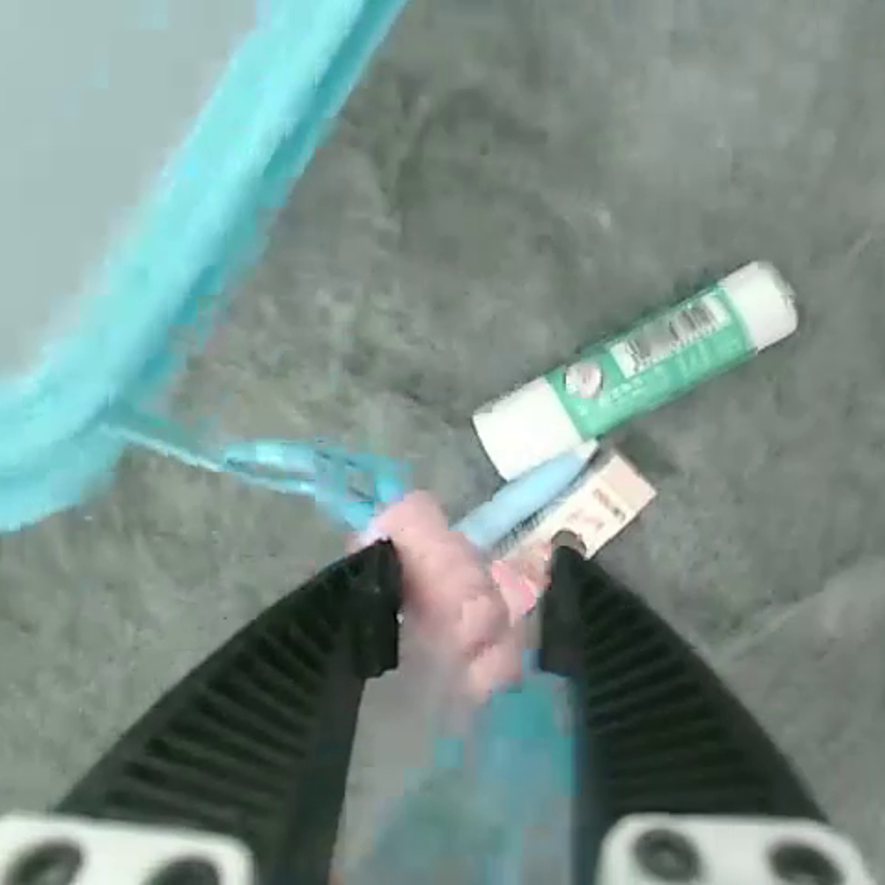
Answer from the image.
how big is the glue stick at 633,373 lengthwise
(Unit: centimetres) The object referred to as the glue stick at 633,373 is roughly 8.6 cm long.
Judging by the image, how wide do you think the glue stick at 633,373 is? (Unit: centimetres) In reality, the glue stick at 633,373 is 2.1 cm wide.
